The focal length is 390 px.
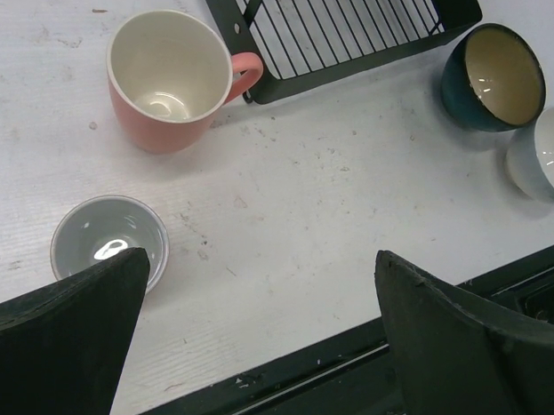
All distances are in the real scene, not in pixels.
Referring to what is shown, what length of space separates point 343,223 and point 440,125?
0.189 metres

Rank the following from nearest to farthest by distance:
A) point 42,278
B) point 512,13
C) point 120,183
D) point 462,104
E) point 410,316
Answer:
point 410,316 < point 42,278 < point 120,183 < point 462,104 < point 512,13

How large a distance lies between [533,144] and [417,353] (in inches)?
16.63

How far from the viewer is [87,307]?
0.101 meters

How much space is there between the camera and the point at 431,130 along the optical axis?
1.524 feet

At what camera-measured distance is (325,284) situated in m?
0.378

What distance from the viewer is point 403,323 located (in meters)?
0.114

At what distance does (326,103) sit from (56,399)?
380mm

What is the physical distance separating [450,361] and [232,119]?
0.324 meters

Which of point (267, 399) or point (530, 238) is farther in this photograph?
point (530, 238)

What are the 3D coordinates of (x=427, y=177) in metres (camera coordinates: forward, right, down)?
(0.449, 0.175, -0.035)

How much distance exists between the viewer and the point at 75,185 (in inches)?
12.37

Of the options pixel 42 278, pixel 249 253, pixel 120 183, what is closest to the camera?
pixel 42 278

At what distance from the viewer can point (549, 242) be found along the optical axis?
0.505 meters

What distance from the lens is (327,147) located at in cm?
40.8

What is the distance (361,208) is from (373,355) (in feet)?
0.492

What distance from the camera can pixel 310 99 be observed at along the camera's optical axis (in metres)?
0.411

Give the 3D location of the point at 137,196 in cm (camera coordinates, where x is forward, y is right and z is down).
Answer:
(33.0, -12.0, -0.9)

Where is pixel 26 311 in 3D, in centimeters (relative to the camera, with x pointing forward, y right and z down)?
(8.3, -5.5, 2.3)

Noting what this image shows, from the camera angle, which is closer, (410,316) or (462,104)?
(410,316)

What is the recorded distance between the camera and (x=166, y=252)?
0.805 ft

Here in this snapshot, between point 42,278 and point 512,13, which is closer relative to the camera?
point 42,278

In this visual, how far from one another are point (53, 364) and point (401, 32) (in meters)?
0.503
